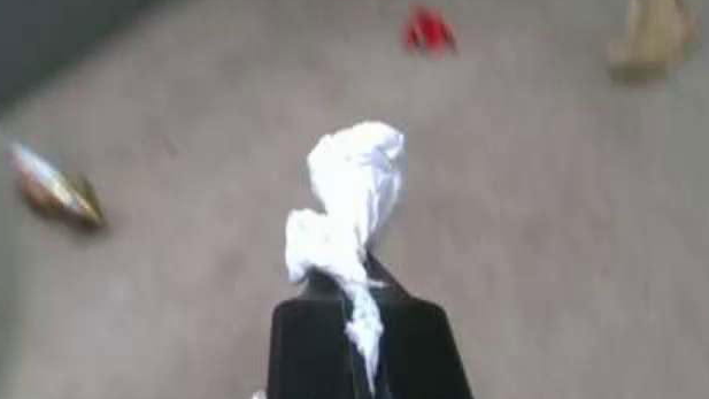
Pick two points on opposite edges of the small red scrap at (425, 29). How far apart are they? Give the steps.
Physical span ≈ 7.3 cm
Endpoints: (406, 29), (449, 29)
Span in pixels = 449 − 406 = 43 px
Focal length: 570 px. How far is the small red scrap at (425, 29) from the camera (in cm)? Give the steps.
Depth = focal length × physical span / span in pixels = 570 × 7.3 / 43 = 96.8 cm
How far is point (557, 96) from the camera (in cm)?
83.0
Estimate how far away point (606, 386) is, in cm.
51.8
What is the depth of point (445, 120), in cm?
81.2
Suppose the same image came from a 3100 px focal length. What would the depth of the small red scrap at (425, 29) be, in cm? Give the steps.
Depth = focal length × physical span / span in pixels = 3100 × 7.3 / 43 = 526.3 cm
